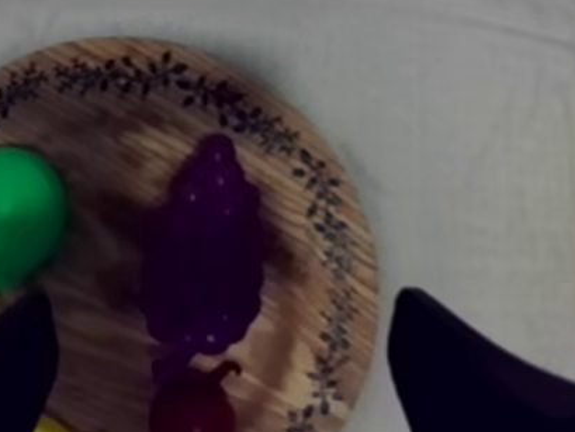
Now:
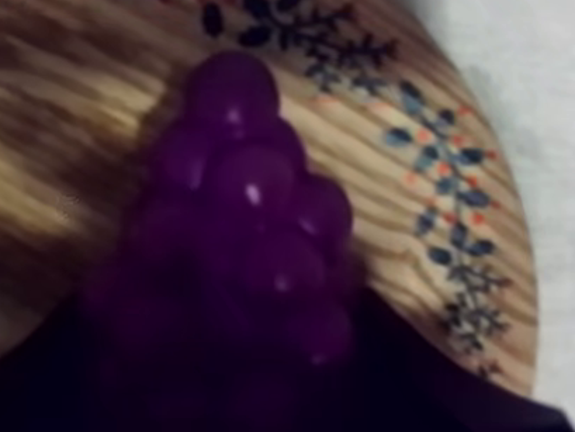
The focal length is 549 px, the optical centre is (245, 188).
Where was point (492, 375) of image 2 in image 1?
[352, 293]
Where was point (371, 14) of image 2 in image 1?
[289, 120]
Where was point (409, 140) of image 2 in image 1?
[304, 174]
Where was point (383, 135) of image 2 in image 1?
[292, 171]
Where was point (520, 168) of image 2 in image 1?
[366, 191]
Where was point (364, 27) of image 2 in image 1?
[285, 125]
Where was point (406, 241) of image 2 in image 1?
[303, 219]
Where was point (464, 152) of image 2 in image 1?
[330, 180]
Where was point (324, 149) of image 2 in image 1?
[267, 177]
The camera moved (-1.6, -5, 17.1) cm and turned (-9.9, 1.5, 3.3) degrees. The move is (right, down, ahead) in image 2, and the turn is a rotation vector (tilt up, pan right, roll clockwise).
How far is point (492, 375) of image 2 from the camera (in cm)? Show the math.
Same point in image 1: (352, 293)
Lens distortion: too large to triangulate
Depth by eye ≈ 13.9 cm
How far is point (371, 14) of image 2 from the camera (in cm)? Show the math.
Same point in image 1: (289, 120)
Lens distortion: too large to triangulate
Depth by eye ≈ 11.9 cm
